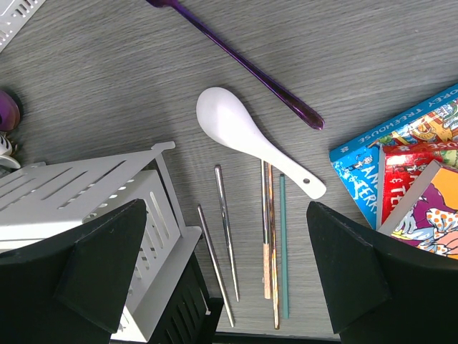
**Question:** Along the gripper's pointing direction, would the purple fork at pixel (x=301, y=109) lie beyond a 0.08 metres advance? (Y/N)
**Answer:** Y.

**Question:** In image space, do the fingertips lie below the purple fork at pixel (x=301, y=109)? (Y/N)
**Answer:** Y.

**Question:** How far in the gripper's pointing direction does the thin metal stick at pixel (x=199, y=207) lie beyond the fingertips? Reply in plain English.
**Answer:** Ignoring sideways offset, the thin metal stick at pixel (x=199, y=207) is ahead of the fingertips along the tool axis by 3.1 inches.

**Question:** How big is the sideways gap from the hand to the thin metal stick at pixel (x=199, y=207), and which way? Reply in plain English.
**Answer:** The horizontal offset in the image from the tool tip to the thin metal stick at pixel (x=199, y=207) is 1.2 inches to the left.

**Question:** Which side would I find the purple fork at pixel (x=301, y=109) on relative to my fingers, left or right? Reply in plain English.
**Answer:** To grasp the purple fork at pixel (x=301, y=109), the jaws have to slide right.

